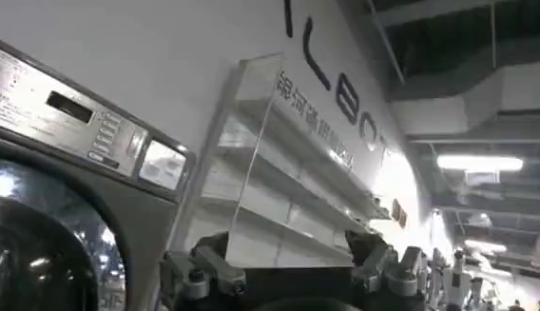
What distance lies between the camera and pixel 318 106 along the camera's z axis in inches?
124.85

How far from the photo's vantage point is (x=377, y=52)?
447.4cm

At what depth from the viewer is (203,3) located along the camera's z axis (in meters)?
1.947

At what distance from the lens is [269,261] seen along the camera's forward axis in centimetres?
251.0

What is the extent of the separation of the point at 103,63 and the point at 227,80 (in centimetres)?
80.9

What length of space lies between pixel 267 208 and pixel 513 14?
4.013 m

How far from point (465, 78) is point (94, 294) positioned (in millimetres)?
5122

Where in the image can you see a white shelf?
[281,175]

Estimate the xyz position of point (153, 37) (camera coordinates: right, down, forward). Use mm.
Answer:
(-616, -622, 1690)

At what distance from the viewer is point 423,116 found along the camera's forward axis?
16.914 ft

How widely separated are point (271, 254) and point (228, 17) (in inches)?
70.33

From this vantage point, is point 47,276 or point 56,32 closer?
point 47,276

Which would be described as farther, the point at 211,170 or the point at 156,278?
the point at 211,170

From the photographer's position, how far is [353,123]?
388.8 centimetres

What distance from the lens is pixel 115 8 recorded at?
1530 millimetres

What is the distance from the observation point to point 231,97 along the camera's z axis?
2.057 meters

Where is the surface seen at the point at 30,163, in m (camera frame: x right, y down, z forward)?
(-0.386, 0.013, 0.511)

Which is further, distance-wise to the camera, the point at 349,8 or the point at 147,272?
the point at 349,8
